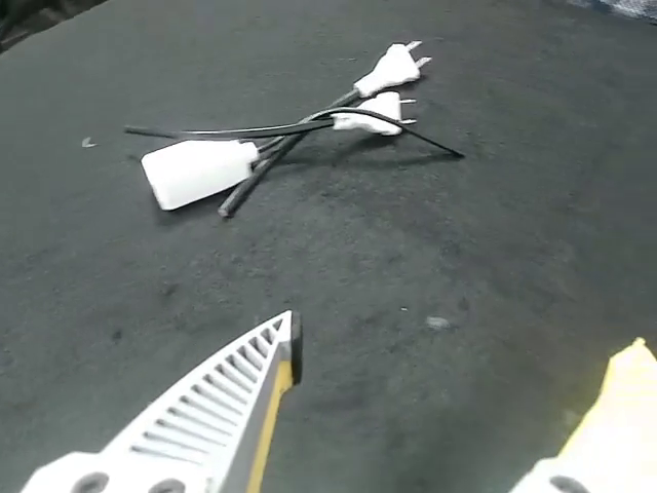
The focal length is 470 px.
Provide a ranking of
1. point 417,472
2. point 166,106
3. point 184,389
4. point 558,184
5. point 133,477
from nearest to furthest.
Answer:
point 133,477 < point 184,389 < point 417,472 < point 558,184 < point 166,106

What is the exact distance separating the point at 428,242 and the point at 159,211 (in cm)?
13.8

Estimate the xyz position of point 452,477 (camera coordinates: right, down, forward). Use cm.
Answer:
(4.9, 8.6, 17.0)

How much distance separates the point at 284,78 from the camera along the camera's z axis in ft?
0.983

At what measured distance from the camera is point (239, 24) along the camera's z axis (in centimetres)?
33.7

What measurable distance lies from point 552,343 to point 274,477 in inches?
4.96

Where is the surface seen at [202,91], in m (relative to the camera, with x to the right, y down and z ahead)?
(-0.072, -0.094, 0.294)

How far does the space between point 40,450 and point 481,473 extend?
0.166 metres

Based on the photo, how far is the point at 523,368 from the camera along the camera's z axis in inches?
7.57

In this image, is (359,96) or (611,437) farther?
(359,96)

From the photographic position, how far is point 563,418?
18.1 cm

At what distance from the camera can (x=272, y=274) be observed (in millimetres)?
219

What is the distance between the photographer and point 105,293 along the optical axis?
21.6 cm

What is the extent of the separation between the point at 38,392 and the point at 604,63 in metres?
0.366

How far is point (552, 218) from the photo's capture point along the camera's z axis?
0.770 feet

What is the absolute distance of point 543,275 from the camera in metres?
0.216

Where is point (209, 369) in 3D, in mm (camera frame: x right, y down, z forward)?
(-23, 28, 100)

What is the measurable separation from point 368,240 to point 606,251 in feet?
0.371

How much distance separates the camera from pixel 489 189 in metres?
0.246

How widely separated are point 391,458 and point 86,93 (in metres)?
0.274

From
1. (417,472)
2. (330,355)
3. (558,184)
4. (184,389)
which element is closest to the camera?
(184,389)

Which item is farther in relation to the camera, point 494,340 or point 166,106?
point 166,106

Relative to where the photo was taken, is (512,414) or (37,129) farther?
(37,129)
